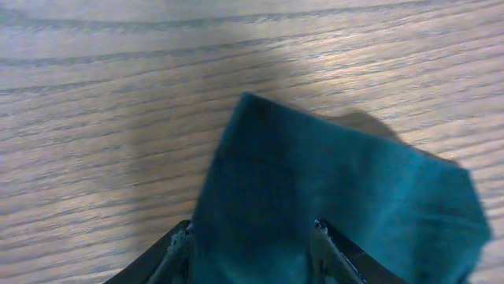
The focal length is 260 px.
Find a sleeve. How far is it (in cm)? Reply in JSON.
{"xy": [331, 189], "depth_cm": 11.8}
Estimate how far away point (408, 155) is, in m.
0.119
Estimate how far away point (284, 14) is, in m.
0.124
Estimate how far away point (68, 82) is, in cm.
11.7
